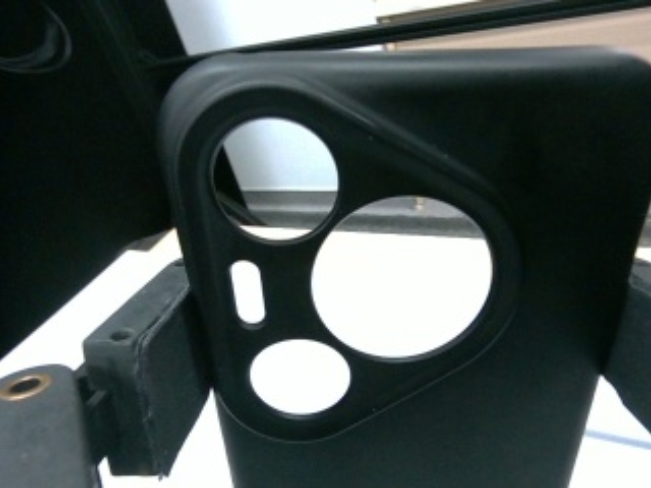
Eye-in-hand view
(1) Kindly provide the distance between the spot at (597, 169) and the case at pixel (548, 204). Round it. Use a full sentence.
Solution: In the real scene, the spot at (597, 169) and the case at pixel (548, 204) are separated by 1 centimetre, point to point.
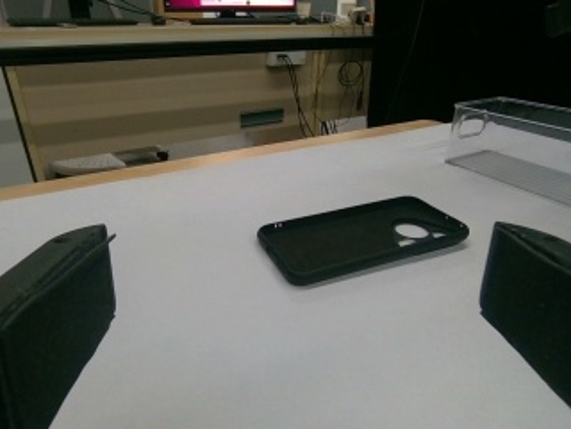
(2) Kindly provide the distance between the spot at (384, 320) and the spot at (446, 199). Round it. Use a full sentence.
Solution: In the real scene, the spot at (384, 320) and the spot at (446, 199) are separated by 21 centimetres, point to point.
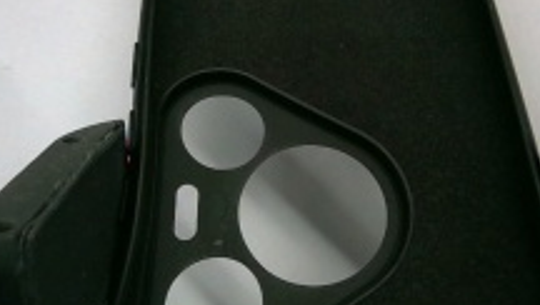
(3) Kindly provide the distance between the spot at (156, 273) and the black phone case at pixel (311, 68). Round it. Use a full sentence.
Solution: In the real scene, the spot at (156, 273) and the black phone case at pixel (311, 68) are separated by 5 centimetres, point to point.
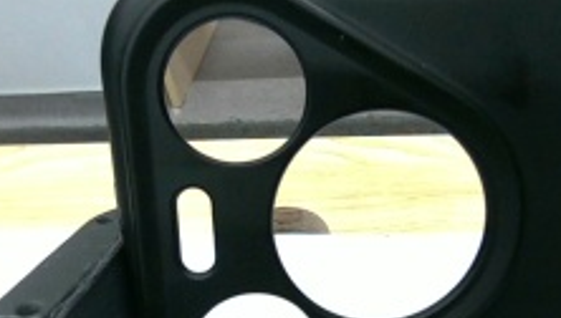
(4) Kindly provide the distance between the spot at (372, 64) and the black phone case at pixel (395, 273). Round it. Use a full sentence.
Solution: In the real scene, the spot at (372, 64) and the black phone case at pixel (395, 273) are separated by 17 centimetres, point to point.
